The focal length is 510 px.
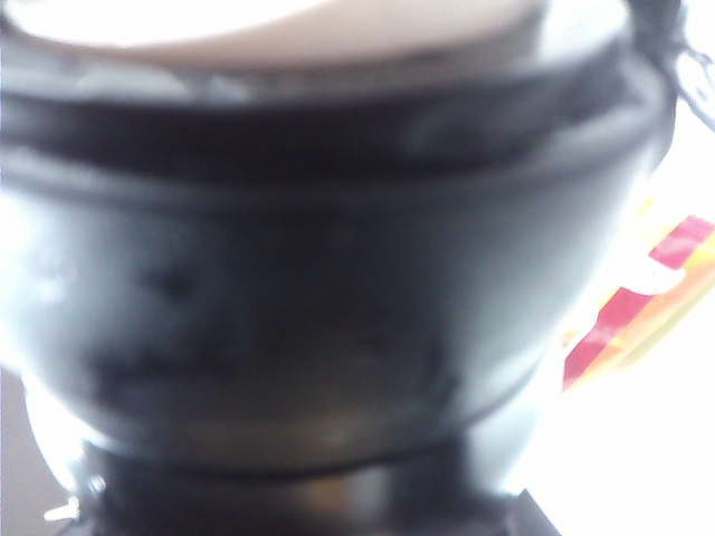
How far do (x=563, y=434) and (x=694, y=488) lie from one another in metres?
0.057

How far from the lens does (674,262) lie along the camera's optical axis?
174 millimetres

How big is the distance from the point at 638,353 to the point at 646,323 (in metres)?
0.018

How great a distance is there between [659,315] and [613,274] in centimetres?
2.1

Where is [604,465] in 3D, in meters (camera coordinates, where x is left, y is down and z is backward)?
(-0.097, 0.080, -0.207)

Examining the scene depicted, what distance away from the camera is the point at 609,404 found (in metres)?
0.208

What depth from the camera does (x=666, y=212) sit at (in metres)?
0.184

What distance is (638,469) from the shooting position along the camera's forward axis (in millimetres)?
195

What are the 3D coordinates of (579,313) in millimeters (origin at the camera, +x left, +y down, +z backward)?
(-78, 16, -187)

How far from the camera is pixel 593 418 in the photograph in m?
0.214

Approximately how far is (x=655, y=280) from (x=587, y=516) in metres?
0.106

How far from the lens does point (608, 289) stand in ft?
0.597

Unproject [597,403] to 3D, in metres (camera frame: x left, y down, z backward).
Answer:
(-0.096, 0.056, -0.213)

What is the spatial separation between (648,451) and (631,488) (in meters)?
0.017

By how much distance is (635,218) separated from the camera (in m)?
0.187

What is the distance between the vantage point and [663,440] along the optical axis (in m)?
0.187

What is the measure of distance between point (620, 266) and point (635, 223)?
0.70 inches

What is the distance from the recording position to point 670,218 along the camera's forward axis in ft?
0.595
